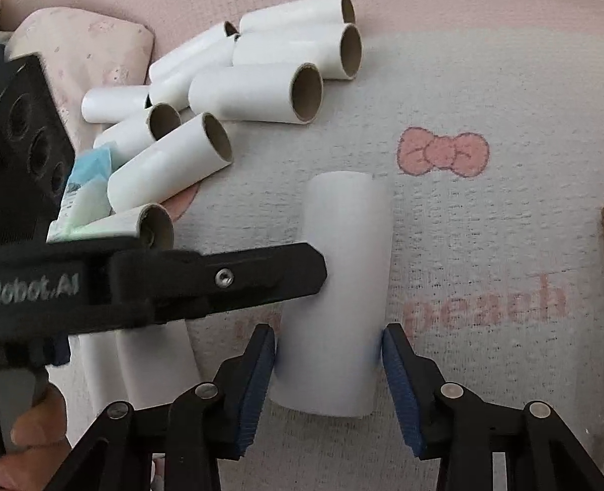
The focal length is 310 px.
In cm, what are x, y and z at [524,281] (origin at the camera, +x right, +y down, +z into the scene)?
(8.8, 1.4, 10.0)

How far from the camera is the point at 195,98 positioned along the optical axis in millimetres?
201

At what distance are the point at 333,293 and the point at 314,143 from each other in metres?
0.097

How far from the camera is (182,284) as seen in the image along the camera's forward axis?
8.6 cm

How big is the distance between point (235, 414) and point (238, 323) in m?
0.081

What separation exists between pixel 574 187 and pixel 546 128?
37mm

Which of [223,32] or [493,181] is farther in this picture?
[223,32]

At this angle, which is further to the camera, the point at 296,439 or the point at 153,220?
the point at 153,220

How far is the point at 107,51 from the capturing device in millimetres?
281

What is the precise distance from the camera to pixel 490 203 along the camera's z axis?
0.118m

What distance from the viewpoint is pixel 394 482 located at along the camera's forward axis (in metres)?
0.094

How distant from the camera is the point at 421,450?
63mm

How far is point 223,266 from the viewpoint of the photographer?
0.092 m

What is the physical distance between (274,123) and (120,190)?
12.0cm

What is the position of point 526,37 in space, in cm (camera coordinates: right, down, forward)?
(15.5, -14.9, 13.8)

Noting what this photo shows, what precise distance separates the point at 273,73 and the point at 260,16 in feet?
0.295

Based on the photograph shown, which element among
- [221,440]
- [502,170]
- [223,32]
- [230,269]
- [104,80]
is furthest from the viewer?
[104,80]

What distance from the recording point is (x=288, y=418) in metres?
0.124

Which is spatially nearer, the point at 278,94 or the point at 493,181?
the point at 493,181

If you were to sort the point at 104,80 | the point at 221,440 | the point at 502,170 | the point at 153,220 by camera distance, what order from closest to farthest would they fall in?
1. the point at 221,440
2. the point at 502,170
3. the point at 153,220
4. the point at 104,80

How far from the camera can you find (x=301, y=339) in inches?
4.57

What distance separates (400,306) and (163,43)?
42.7 cm

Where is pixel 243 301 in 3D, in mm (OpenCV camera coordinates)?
(-19, 18, 98)
